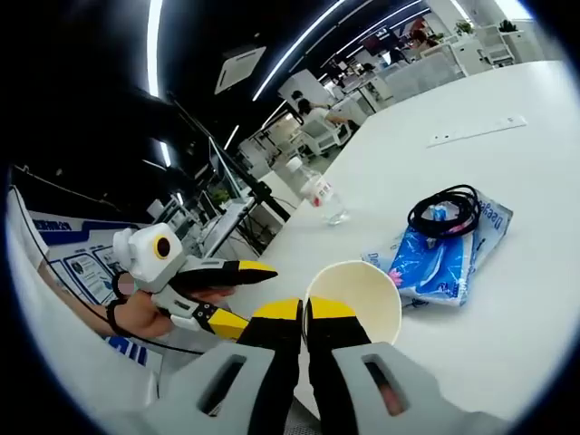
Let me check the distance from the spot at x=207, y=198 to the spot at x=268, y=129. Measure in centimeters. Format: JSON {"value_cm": 418}
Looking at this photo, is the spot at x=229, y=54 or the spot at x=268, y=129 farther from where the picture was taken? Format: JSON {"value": "spot at x=268, y=129"}
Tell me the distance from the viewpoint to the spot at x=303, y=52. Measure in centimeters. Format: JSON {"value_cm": 368}
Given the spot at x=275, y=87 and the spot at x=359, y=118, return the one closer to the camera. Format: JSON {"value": "spot at x=359, y=118"}
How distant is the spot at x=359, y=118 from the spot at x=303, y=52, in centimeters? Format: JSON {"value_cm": 255}
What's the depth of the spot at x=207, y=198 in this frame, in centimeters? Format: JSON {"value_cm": 135}
